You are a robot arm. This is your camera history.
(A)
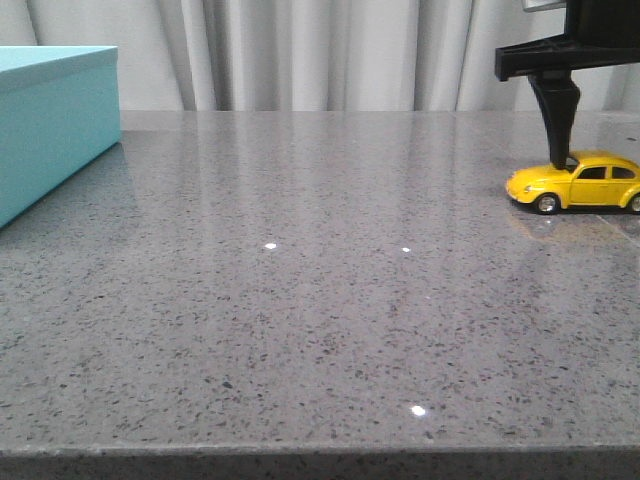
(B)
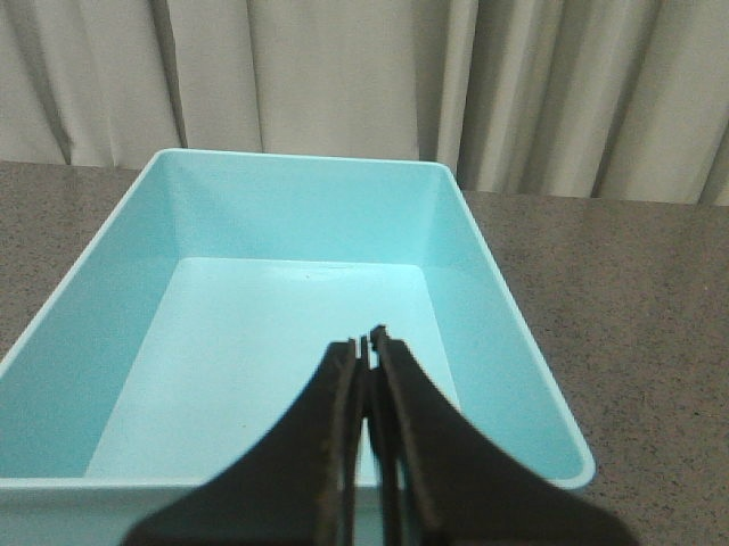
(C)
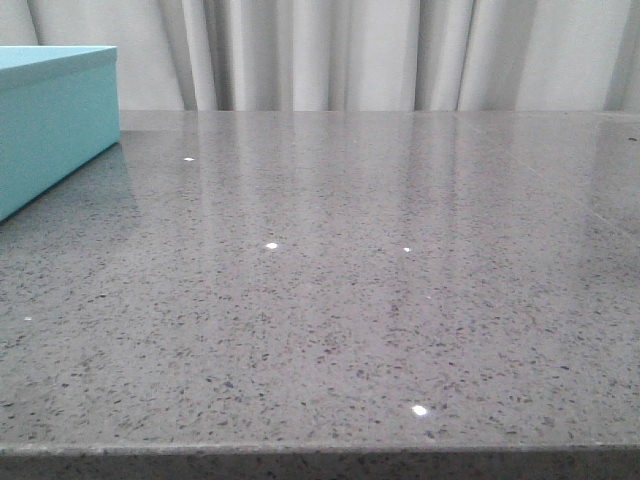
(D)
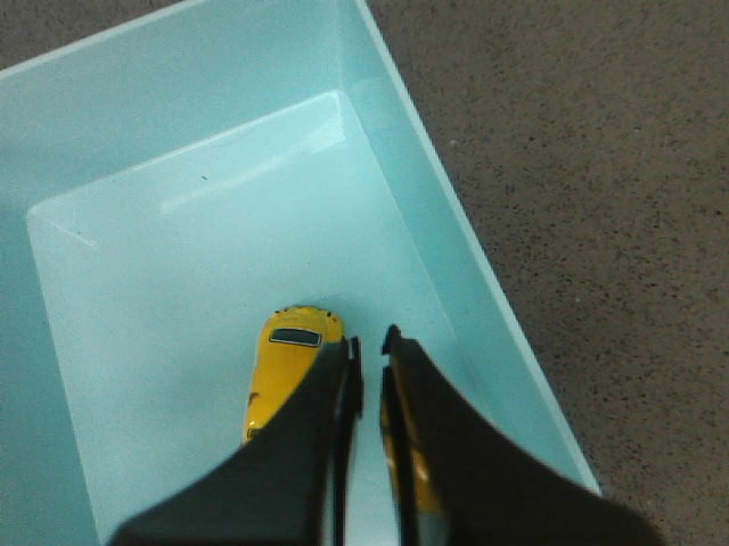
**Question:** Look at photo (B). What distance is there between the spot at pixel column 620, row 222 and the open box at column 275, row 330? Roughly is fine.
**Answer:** ~17 in

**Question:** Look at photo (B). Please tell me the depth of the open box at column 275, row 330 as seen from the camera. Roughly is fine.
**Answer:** ~17 in

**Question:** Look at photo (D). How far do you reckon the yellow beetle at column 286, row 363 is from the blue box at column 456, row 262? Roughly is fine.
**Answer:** ~4 in

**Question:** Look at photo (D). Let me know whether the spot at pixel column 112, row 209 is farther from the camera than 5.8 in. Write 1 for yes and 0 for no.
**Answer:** 1

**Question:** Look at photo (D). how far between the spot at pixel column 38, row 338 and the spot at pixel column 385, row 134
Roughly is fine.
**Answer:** ~9 in

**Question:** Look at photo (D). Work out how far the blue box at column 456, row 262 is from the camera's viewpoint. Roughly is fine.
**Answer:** ~10 in

